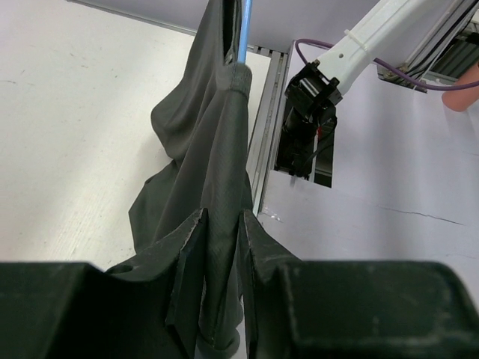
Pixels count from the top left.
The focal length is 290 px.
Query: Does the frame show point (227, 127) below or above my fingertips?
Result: above
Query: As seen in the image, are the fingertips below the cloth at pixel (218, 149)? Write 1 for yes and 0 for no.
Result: 1
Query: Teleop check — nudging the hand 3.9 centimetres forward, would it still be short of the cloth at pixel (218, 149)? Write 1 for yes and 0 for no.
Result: 0
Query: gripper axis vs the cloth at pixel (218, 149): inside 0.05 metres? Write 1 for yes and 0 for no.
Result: 1
